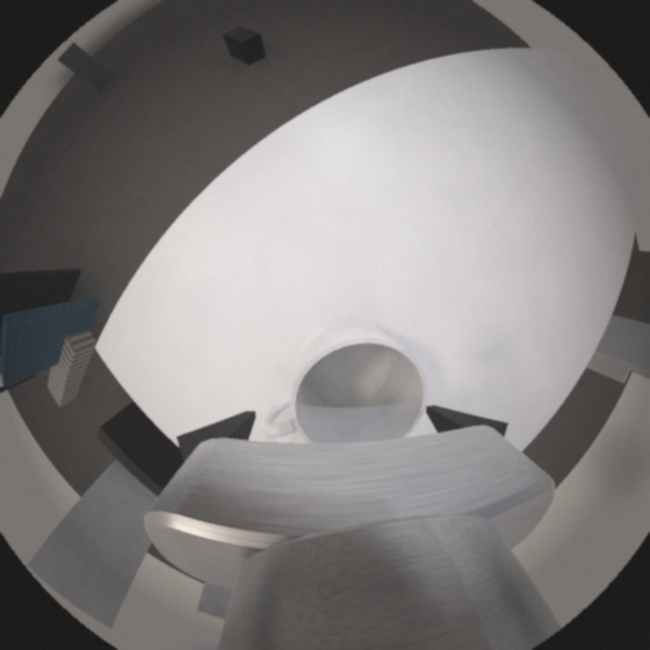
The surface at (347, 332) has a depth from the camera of 15 centimetres.
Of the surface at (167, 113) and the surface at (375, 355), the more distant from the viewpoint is the surface at (167, 113).
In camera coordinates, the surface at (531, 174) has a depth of 18 centimetres.
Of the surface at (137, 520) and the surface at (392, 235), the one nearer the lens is the surface at (392, 235).
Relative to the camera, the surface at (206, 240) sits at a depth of 19 centimetres.
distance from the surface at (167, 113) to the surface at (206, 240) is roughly 171 centimetres
